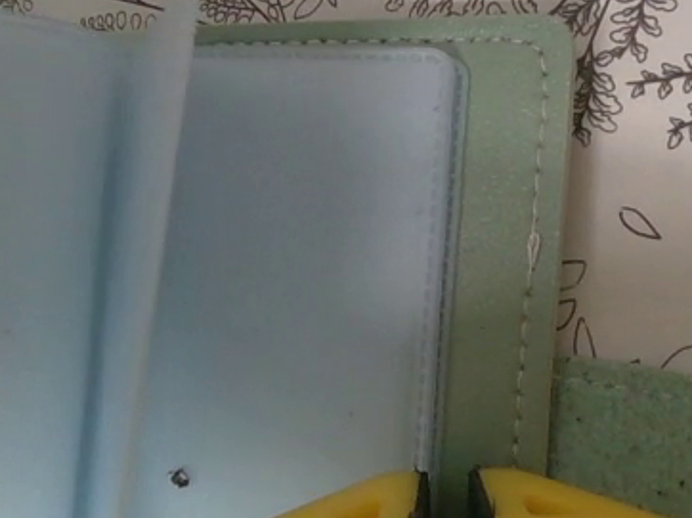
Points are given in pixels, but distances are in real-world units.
How much distance lies between pixel x=457, y=264 and pixel x=18, y=62, point to point?
6.1 cm
What is the direct line distance between pixel x=585, y=71 and pixel x=471, y=507?
5.5 cm
Give me the range from the camera to pixel x=585, y=71.
9.0 cm
